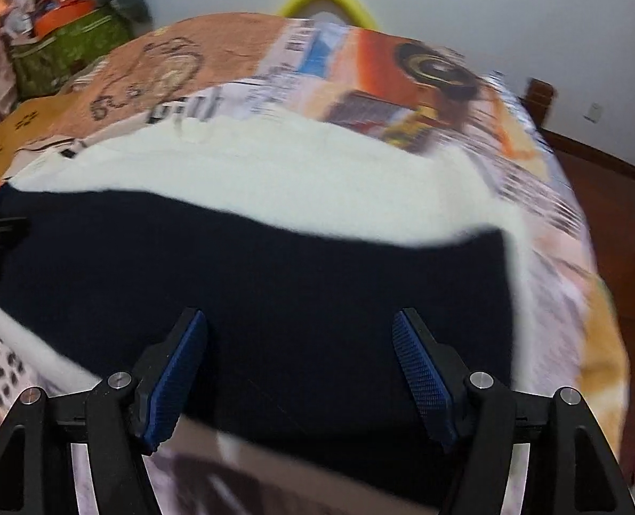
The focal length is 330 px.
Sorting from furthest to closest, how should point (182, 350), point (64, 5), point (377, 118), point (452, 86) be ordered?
point (64, 5)
point (452, 86)
point (377, 118)
point (182, 350)

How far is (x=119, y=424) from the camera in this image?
0.06 metres

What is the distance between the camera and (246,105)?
0.31 meters

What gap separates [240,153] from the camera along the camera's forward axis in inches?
8.94

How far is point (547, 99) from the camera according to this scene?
21.91 inches

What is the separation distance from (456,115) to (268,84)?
233 mm

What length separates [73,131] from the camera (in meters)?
0.41

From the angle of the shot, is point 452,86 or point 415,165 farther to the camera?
point 452,86

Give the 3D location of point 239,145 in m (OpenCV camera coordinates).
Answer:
(-0.060, -0.087, 0.240)

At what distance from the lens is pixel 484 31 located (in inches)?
36.81

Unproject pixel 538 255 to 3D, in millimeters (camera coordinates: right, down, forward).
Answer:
(119, 1, 148)

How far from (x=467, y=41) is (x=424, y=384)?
54.63 inches

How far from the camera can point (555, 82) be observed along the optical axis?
98.4cm

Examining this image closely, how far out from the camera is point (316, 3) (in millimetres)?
1014

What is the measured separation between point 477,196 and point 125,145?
30.6 cm

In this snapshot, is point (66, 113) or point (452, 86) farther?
point (66, 113)

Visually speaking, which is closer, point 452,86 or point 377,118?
point 377,118

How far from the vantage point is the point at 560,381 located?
4.80 inches

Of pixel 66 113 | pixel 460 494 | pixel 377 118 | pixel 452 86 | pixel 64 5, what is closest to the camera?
pixel 460 494

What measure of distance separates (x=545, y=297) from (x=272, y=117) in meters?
0.23

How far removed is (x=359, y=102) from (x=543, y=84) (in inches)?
24.01

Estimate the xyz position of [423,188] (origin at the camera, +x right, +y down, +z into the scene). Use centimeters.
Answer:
(6.2, -3.9, 18.1)

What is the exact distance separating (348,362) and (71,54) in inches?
62.97
